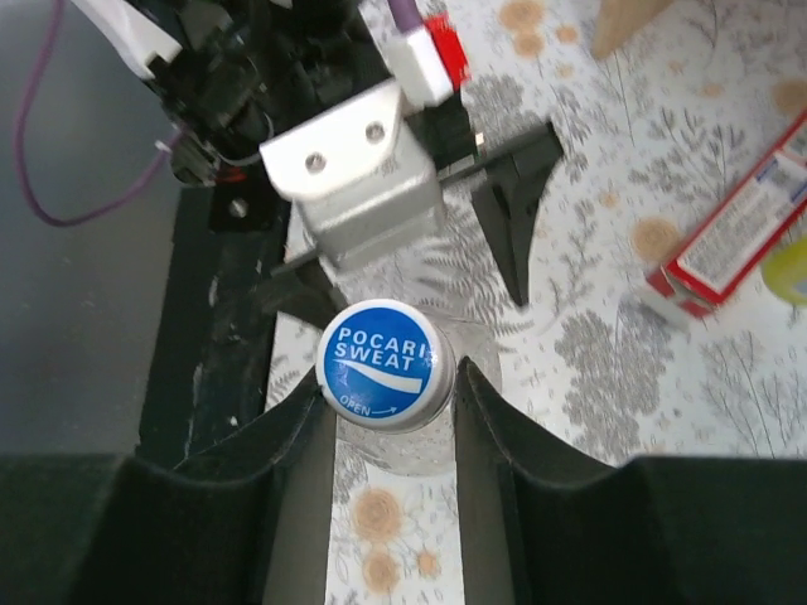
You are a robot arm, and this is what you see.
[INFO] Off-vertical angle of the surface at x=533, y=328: 90°
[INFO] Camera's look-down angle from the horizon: 69°
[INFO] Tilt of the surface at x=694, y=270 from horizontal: 1°
